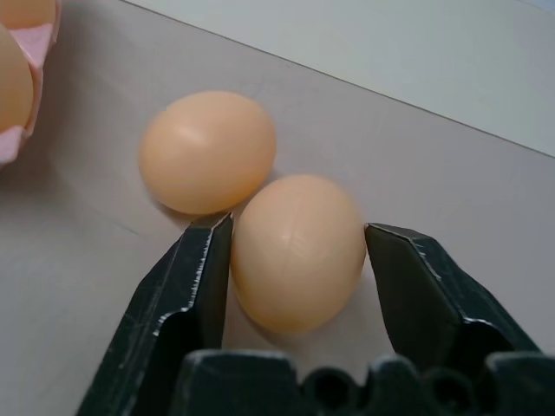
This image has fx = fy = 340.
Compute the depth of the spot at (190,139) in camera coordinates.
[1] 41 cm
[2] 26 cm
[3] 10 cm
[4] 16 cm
[3] 10 cm
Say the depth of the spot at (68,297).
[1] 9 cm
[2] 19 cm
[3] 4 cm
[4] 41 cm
[1] 9 cm
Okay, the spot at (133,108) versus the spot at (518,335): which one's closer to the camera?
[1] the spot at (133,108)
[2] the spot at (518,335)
[2] the spot at (518,335)
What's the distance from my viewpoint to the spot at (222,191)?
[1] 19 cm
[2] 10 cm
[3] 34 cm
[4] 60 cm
[2] 10 cm
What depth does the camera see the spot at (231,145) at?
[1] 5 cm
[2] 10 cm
[2] 10 cm
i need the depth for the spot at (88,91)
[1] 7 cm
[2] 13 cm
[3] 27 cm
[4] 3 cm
[2] 13 cm
